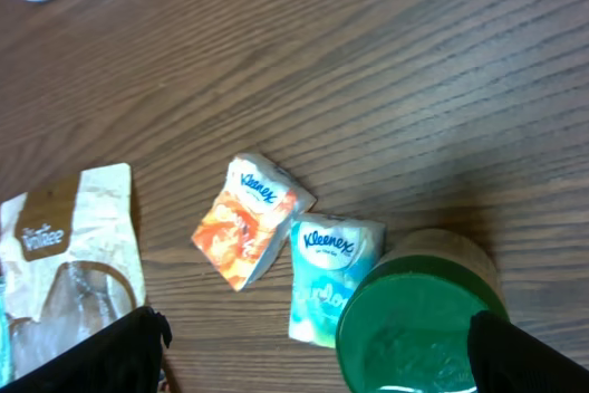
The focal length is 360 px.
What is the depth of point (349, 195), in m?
0.22
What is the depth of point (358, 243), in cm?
19.5
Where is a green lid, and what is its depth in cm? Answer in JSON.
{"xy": [414, 303], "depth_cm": 13.2}
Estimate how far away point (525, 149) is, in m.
0.19
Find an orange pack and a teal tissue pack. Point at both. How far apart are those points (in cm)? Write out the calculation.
Orange pack: pixel (243, 228), depth: about 22.1 cm
Teal tissue pack: pixel (338, 241), depth: about 19.8 cm
Offset in the image plane: about 5.7 cm
Depth offset = 22.1 - 19.8 = 2.3 cm
Distance = sqrt(offset in the image plane^2 + depth offset^2) = sqrt(5.7^2 + 2.3^2) = 6.1 cm
